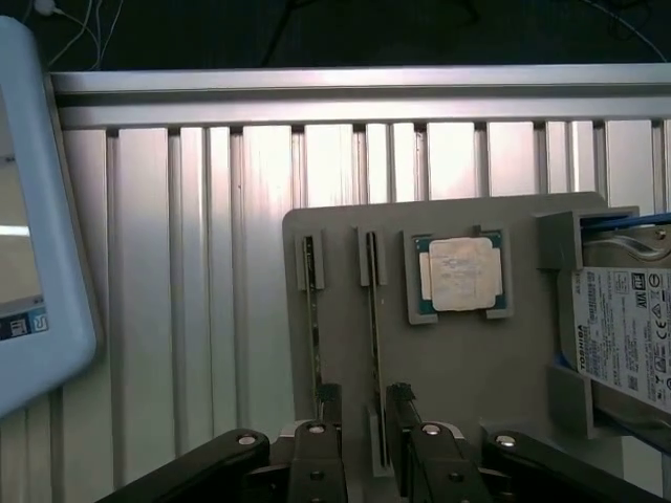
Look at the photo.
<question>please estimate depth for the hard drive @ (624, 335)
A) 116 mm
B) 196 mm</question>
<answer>B</answer>
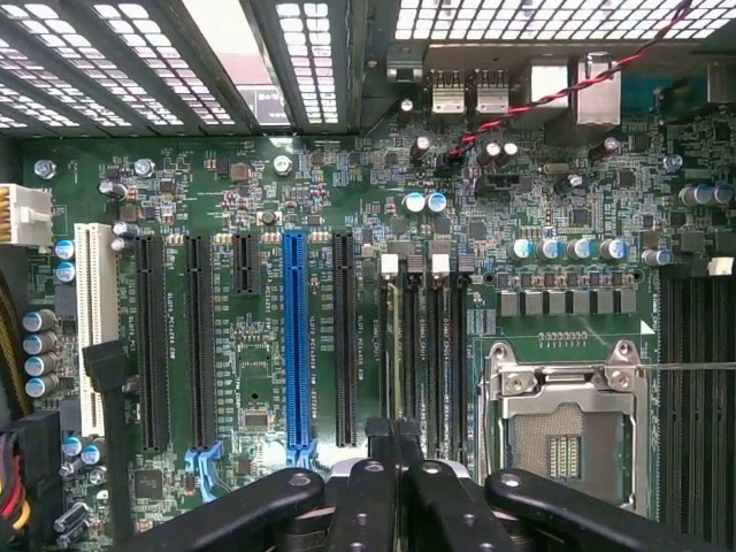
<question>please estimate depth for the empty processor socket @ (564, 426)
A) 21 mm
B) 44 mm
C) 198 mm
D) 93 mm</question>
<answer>C</answer>
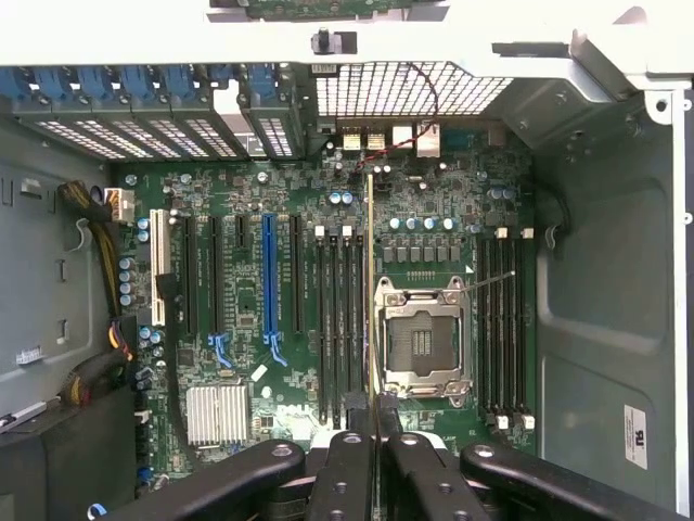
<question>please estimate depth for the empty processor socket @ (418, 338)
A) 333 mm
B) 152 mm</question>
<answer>A</answer>
